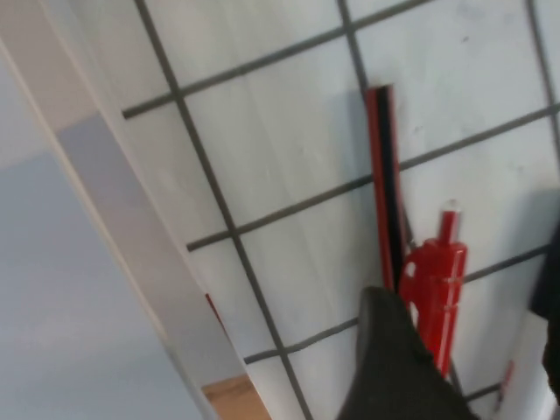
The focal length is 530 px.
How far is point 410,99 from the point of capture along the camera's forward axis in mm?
150

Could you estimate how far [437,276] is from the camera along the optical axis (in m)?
0.150

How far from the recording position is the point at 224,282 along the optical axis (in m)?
0.159

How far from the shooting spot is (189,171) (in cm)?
15.0

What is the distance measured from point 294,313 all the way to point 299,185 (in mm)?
40

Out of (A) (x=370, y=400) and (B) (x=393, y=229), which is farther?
(B) (x=393, y=229)

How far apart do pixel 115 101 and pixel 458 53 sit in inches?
3.74

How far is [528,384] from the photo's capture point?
0.523 feet

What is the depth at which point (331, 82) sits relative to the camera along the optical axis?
0.147 m

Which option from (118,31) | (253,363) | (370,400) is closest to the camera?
(370,400)

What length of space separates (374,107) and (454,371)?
8.8cm

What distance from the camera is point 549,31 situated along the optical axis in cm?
14.8

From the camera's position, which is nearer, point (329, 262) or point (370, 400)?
point (370, 400)

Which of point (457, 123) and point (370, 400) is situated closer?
point (370, 400)

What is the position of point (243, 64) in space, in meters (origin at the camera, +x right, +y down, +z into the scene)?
(-0.008, -0.042, 0.144)

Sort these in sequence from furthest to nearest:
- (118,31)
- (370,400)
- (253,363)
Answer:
(253,363) > (118,31) > (370,400)

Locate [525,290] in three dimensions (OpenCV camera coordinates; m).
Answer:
(0.077, 0.022, 0.164)

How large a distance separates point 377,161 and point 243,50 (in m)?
0.048

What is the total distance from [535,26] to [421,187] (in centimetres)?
5.3

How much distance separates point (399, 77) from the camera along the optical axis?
0.487 feet

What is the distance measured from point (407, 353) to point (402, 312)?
0.68 inches

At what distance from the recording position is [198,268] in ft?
0.513

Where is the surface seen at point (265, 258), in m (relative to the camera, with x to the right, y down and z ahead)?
(-0.003, 0.012, 0.158)
